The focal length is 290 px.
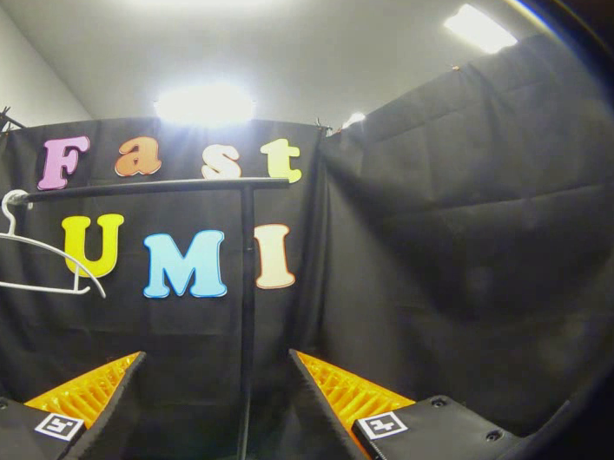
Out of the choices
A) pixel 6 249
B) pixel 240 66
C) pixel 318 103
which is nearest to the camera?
pixel 6 249

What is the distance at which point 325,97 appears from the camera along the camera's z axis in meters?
2.720

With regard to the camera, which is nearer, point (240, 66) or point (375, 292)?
point (375, 292)

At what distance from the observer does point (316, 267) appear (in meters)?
1.168

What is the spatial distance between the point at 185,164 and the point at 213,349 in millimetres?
927

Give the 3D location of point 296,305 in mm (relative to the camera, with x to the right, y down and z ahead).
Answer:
(-31, 354, 1119)

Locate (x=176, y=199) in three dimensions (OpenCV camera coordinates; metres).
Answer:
(-0.548, -0.155, 1.084)

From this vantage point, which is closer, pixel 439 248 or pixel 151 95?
pixel 439 248

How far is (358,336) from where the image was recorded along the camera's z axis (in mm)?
911

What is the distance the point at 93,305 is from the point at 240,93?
2591mm

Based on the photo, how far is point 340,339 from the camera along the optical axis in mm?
972

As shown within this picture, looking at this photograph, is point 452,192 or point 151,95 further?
point 151,95

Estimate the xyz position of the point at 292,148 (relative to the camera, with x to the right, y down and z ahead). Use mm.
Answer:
(-55, -455, 1336)

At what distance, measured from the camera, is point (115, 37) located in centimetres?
133.5

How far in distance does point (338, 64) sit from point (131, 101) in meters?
2.166

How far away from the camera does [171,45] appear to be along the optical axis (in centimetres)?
165.1

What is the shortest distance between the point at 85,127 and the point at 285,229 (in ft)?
3.909

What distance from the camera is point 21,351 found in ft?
1.900

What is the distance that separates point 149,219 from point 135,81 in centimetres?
208.1

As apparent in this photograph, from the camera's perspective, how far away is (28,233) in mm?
774

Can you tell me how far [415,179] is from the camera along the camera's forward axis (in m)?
0.842

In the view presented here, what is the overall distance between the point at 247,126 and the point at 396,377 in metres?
1.382

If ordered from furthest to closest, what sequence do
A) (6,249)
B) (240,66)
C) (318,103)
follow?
(318,103) → (240,66) → (6,249)
